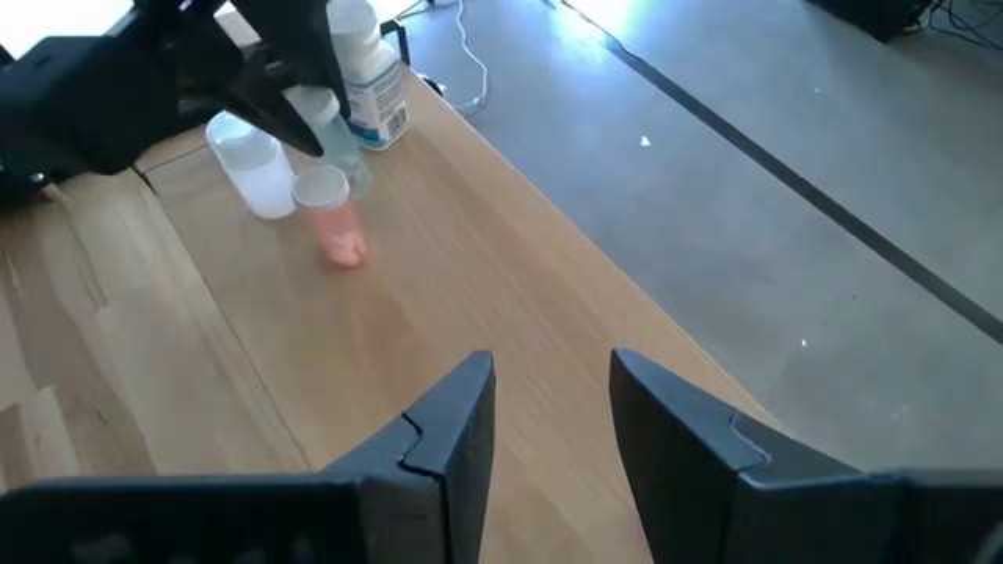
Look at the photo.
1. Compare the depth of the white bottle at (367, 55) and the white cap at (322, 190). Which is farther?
white bottle
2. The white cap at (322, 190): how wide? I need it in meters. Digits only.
0.026
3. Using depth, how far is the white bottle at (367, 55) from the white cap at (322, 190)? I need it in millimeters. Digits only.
97
